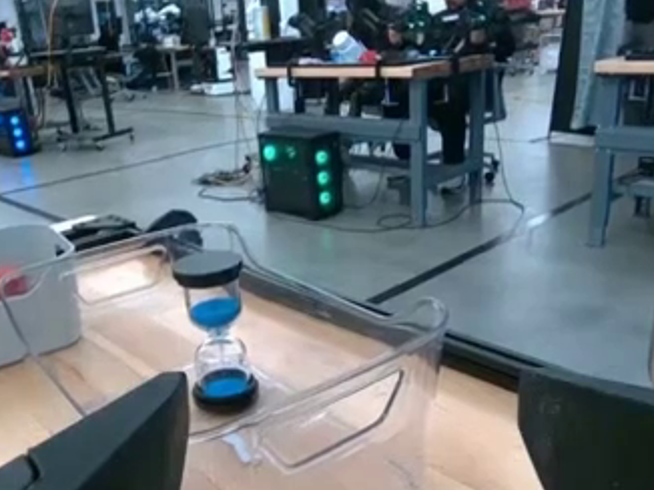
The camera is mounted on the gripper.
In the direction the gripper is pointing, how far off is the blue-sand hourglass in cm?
28.7 cm.
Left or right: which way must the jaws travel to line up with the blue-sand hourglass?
Left.
